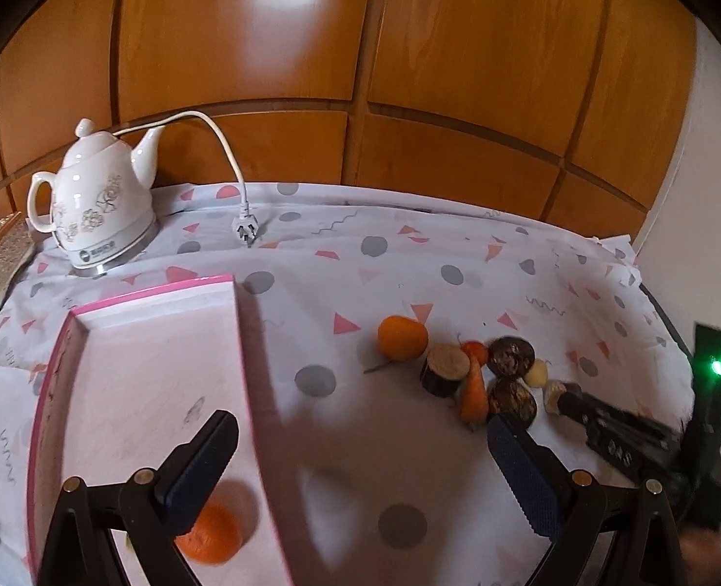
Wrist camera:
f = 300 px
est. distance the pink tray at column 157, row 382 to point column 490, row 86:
0.538 m
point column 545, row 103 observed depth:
0.350 m
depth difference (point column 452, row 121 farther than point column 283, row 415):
0.200 m
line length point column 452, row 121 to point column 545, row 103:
0.178 m
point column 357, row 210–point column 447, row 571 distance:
0.416 m
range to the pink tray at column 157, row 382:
0.184 m
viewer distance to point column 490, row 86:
0.341 m
